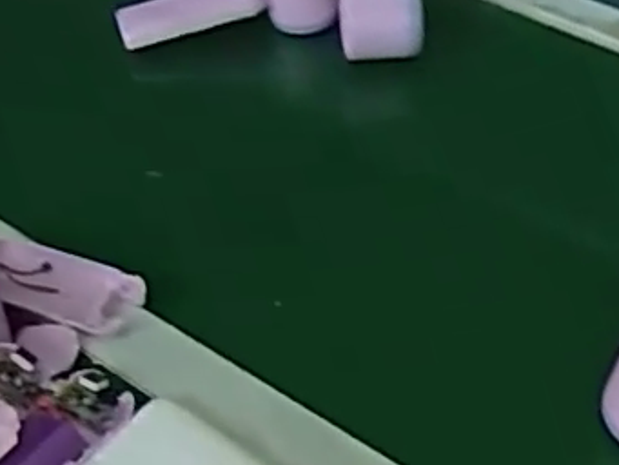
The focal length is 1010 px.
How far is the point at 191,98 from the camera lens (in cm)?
76.6

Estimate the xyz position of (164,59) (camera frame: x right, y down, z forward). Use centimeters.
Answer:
(-10.4, -12.5, 74.1)

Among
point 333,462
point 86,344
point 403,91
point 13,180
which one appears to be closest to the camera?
point 333,462

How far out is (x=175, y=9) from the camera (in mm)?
722

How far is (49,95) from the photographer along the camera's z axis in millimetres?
786

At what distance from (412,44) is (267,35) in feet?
0.355

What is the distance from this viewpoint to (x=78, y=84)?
77.6 cm

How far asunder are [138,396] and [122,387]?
10 mm

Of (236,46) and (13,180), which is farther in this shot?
(13,180)

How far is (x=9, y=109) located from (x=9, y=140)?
30 mm

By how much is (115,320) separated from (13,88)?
11.95 inches

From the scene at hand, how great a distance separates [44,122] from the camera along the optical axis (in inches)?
31.66

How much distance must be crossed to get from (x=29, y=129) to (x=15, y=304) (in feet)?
0.916

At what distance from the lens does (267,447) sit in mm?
504

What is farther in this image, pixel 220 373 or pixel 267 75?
pixel 267 75

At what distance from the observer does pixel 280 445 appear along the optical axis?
50.6cm

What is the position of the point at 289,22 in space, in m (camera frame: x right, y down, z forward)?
(-0.014, -0.153, 0.745)

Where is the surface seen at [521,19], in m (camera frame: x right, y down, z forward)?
(0.165, -0.166, 0.778)

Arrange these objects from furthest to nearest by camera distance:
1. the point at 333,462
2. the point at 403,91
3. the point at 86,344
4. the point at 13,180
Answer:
1. the point at 13,180
2. the point at 403,91
3. the point at 86,344
4. the point at 333,462

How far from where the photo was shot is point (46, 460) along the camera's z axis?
493 mm

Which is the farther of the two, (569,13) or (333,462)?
(569,13)

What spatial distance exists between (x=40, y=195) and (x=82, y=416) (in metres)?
0.379

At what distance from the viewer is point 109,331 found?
55.8 centimetres
